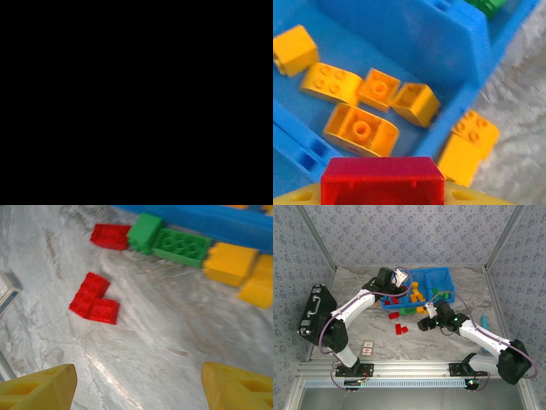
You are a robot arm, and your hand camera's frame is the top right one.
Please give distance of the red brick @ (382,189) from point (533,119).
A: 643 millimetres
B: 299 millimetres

B

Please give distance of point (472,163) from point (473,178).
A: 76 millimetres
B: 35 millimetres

B

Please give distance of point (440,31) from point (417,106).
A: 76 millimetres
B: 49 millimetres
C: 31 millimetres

A

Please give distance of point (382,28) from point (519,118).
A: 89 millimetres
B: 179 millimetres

B

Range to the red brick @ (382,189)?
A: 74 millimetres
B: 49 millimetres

A

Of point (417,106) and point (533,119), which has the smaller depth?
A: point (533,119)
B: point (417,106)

B

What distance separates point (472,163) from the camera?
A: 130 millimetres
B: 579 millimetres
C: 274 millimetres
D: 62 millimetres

C

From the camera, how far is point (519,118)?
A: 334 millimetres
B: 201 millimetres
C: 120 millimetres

A

